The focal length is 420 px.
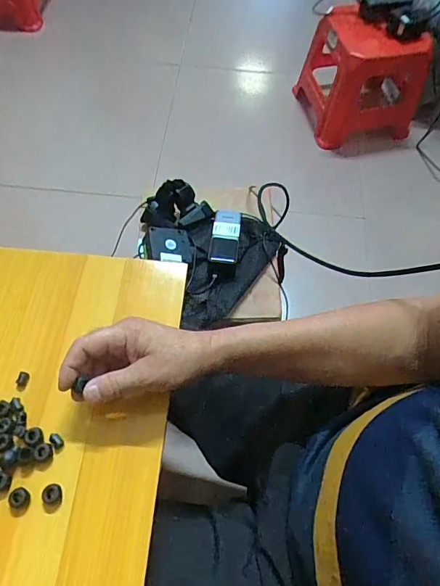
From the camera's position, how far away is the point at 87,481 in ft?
1.334

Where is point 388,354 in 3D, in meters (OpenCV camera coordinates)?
(0.167, 0.061, 0.418)

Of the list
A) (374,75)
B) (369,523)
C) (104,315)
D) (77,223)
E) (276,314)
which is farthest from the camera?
(374,75)

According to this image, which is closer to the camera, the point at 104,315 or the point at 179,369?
the point at 179,369

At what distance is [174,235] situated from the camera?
810 millimetres

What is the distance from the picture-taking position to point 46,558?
37.9 centimetres

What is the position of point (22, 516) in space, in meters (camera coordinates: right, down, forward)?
(-0.182, 0.207, 0.390)

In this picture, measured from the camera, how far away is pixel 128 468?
0.414m

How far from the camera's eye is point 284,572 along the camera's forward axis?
0.414m

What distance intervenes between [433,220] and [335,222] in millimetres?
371

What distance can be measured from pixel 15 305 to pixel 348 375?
38.9 cm

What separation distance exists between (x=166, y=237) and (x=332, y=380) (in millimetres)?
464

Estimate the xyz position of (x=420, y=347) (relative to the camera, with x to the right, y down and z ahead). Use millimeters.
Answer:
(195, 53, 410)

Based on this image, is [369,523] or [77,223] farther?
[77,223]

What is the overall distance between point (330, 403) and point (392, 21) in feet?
4.301

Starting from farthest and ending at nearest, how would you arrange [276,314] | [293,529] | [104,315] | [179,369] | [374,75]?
[374,75] > [276,314] > [104,315] > [293,529] > [179,369]

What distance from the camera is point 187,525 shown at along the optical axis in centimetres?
48.7

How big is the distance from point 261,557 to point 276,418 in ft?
0.538

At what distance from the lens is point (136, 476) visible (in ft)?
1.354

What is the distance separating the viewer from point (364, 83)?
1.458 m

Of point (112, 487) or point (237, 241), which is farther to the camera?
point (237, 241)

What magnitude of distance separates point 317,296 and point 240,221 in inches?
12.26

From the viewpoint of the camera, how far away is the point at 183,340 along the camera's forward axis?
0.401 metres
